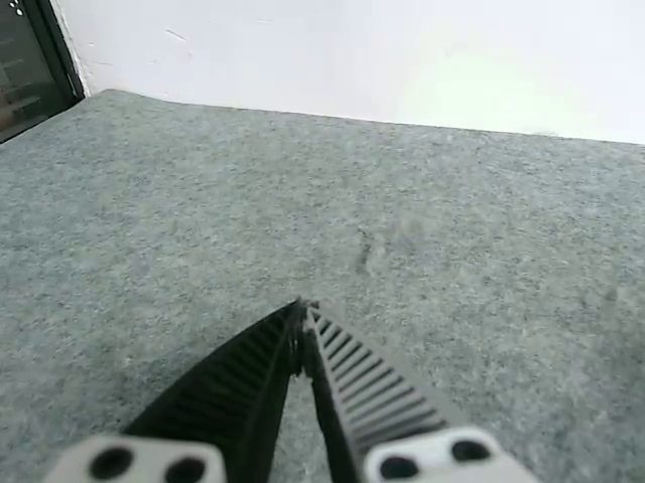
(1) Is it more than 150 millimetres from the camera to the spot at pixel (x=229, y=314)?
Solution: Yes.
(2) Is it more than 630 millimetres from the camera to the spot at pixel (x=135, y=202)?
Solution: No.
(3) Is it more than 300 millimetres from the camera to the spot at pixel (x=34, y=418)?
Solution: No.
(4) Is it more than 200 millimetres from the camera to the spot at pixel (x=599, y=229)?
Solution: Yes.
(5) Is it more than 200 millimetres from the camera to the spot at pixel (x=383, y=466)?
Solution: No.
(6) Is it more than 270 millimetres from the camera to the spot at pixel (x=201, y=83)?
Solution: Yes.
